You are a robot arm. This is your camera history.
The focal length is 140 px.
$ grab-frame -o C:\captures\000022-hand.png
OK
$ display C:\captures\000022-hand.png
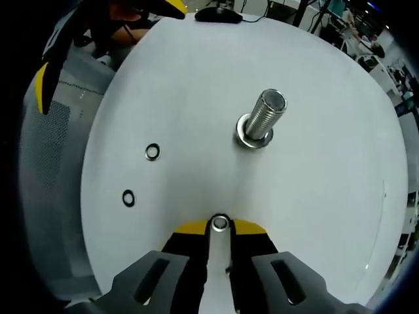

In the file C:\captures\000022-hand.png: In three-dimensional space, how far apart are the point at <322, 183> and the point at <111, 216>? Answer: Straight line: 25.6 cm.
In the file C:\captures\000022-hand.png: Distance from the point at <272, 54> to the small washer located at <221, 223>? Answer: 25.8 cm
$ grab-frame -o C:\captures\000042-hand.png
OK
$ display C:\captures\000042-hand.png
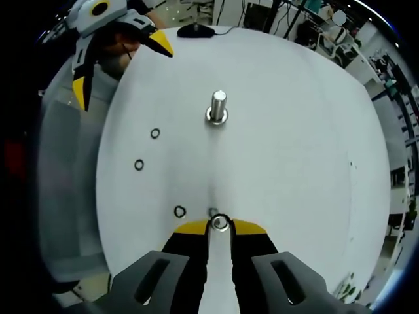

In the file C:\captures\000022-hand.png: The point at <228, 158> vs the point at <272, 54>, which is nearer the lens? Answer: Closer: the point at <228, 158>
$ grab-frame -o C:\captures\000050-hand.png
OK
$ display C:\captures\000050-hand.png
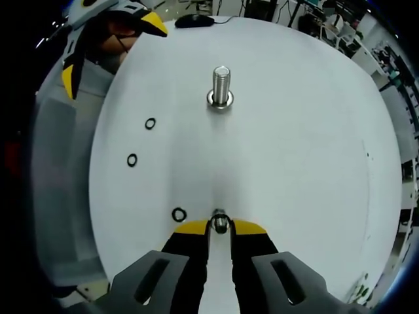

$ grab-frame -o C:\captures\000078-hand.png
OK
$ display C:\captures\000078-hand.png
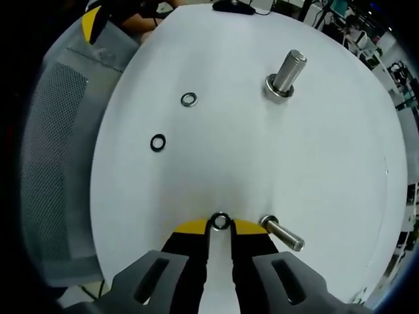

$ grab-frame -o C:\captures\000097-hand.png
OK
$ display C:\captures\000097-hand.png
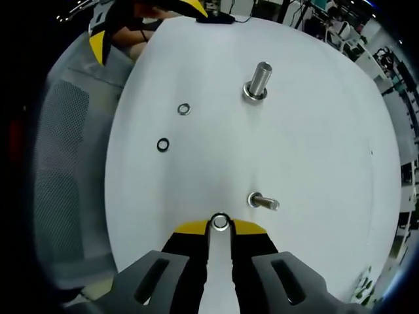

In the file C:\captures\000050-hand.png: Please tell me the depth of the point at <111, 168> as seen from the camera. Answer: It's 16.8 cm away.
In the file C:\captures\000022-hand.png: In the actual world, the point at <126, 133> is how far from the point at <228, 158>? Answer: It's about 12.4 cm.
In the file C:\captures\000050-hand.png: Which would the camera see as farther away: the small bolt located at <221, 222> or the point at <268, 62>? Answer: The point at <268, 62>, I'd say.
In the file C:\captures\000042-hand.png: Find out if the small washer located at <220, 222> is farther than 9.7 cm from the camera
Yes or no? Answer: Yes
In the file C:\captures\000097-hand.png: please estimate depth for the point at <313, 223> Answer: Depth: 15.6 cm.
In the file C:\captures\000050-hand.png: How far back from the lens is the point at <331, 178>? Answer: Roughly 16.6 cm from the viewpoint.
